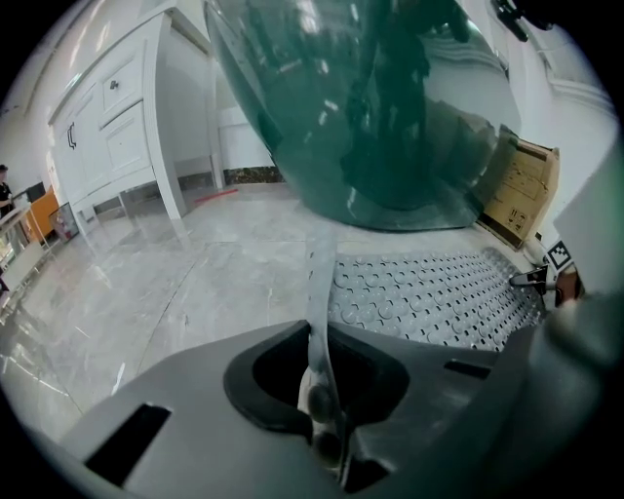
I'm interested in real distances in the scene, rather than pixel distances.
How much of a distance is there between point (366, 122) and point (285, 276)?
0.292m

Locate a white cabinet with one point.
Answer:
(109, 129)

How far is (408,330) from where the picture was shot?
0.159 metres

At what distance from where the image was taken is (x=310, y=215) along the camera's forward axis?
42.9 cm

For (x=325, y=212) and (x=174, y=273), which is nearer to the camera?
(x=174, y=273)

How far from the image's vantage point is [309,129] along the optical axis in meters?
0.234

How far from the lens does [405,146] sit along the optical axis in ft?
0.672

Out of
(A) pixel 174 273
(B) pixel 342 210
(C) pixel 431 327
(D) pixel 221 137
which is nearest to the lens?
(C) pixel 431 327

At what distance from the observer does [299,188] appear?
0.378 meters

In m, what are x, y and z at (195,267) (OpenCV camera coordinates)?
(-0.222, 0.035, 0.240)

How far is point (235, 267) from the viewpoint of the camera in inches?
9.73

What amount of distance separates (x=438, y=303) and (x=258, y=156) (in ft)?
2.989

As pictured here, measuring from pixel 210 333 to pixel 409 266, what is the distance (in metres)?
0.346

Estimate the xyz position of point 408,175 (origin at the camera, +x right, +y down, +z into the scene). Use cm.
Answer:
(18.9, -14.5, 24.3)

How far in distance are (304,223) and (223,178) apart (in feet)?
2.223

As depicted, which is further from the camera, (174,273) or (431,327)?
(174,273)

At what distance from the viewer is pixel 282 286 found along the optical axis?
0.725 ft

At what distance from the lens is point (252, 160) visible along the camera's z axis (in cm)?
69.9
